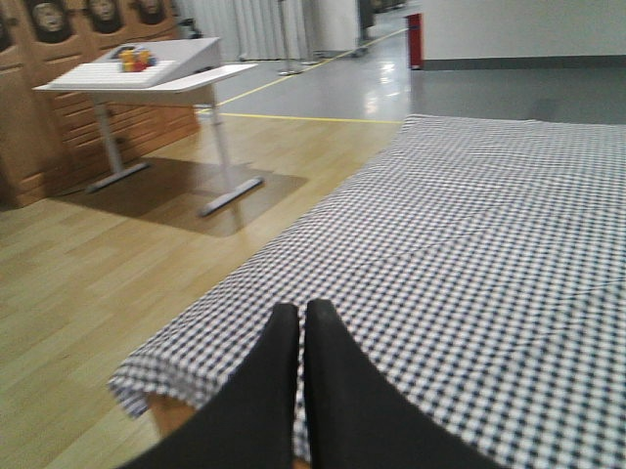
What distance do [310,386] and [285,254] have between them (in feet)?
3.049

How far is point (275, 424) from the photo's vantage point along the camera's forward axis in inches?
2.69

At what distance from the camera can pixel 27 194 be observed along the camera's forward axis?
305.4cm

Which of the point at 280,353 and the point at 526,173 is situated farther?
the point at 526,173

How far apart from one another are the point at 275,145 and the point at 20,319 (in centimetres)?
209.5

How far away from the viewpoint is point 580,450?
0.557 m

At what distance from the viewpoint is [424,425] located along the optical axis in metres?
0.067

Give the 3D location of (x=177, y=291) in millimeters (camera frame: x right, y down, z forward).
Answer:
(-499, 315, 1957)

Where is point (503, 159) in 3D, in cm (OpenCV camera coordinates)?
(51.7, -13.9, 124.9)

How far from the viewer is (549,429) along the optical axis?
58.9cm

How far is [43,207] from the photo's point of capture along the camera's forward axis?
3.009 metres

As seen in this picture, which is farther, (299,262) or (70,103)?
(70,103)

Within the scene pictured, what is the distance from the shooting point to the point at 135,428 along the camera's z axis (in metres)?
1.354

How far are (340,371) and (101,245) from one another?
2.553 m

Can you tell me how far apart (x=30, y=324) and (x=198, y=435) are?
2.126m

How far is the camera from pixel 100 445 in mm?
1317

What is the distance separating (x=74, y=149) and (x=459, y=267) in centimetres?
304.4

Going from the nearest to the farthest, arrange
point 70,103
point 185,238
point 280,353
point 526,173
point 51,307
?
point 280,353, point 526,173, point 51,307, point 185,238, point 70,103

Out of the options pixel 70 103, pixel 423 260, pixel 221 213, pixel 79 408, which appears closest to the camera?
pixel 423 260

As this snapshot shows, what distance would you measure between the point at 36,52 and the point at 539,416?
329.7cm

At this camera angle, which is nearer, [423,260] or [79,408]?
[423,260]

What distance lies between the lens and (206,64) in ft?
8.819

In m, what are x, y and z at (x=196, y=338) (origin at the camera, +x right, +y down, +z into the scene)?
(-0.187, 0.222, 0.864)
